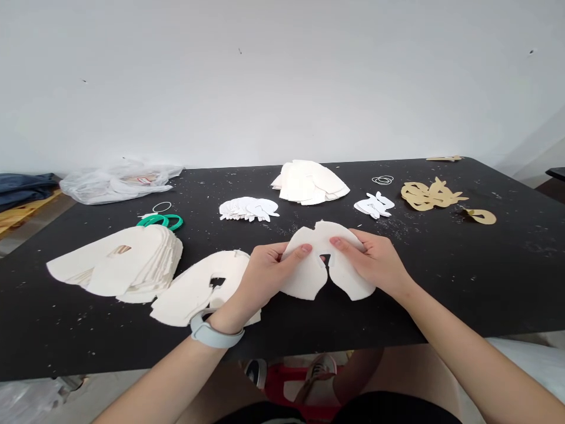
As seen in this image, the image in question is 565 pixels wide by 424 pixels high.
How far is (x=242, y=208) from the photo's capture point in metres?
0.43

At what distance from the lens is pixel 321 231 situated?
9.92 inches

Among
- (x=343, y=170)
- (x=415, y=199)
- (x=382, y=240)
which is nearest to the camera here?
(x=382, y=240)

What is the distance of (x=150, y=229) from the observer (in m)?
0.36

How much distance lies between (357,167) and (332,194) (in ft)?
0.76

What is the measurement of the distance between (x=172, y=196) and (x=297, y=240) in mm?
437

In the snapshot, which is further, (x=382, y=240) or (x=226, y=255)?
(x=226, y=255)

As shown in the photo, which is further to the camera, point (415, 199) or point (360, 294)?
point (415, 199)

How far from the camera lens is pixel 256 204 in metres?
0.44

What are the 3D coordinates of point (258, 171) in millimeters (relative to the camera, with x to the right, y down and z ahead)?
(-76, -178, 609)

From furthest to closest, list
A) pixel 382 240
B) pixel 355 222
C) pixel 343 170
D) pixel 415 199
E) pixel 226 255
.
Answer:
pixel 343 170 > pixel 415 199 > pixel 355 222 > pixel 226 255 > pixel 382 240

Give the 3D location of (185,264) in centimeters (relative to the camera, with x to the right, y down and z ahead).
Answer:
(-17.6, 12.5, 34.9)

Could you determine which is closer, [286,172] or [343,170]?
[286,172]

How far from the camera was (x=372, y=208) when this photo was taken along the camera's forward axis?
42.6cm

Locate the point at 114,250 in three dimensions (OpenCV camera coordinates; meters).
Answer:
(-0.278, 0.085, 0.326)

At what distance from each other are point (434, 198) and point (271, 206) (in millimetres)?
411

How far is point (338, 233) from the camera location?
24.5cm

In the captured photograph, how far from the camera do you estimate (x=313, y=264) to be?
252mm

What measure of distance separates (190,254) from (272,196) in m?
0.26

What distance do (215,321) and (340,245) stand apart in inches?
7.22

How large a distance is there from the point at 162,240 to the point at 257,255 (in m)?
0.19

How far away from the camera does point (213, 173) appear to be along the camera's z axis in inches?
24.07

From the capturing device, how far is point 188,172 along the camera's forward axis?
626mm
